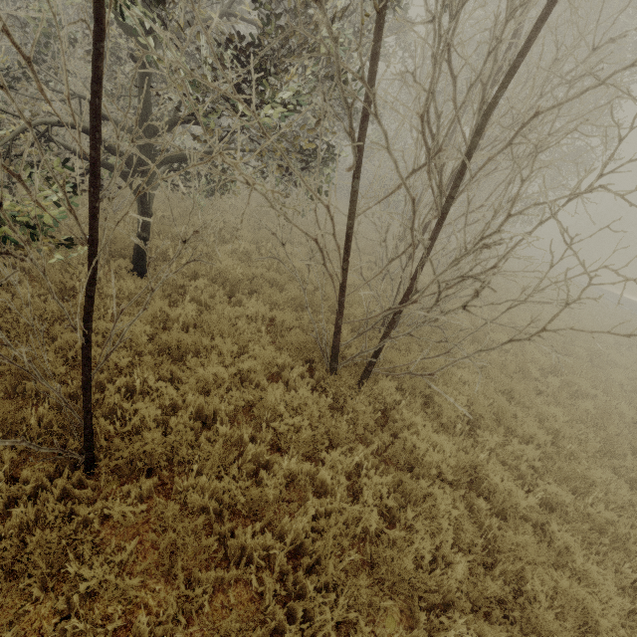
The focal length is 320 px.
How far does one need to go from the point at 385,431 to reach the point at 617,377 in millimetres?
8995

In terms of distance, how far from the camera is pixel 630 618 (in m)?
3.91

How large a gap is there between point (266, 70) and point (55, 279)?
514cm

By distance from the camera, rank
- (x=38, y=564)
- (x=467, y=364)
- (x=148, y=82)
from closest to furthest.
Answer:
(x=38, y=564) → (x=148, y=82) → (x=467, y=364)

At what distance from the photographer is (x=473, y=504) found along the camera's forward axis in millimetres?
4738

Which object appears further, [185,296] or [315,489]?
[185,296]

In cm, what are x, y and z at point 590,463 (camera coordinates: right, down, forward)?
(489, 260, 572)

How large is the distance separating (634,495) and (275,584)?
619cm

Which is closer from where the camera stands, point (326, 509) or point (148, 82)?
point (326, 509)

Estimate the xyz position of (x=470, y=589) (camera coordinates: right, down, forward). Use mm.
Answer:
(1748, 3124, 3668)

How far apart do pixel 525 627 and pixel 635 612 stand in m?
1.71

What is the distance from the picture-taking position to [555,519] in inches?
192

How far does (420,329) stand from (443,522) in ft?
16.9

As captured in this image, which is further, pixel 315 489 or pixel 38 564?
pixel 315 489

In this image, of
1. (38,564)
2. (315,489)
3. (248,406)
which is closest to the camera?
(38,564)

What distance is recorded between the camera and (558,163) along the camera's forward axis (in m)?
16.5

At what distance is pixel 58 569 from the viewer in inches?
115

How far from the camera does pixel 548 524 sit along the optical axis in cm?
482

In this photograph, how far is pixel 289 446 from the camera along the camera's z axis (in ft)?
15.2

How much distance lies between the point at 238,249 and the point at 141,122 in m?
4.09

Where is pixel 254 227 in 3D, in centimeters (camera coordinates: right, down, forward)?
(-266, -377, 1319)

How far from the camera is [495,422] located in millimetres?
6445

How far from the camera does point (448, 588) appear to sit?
3.55m
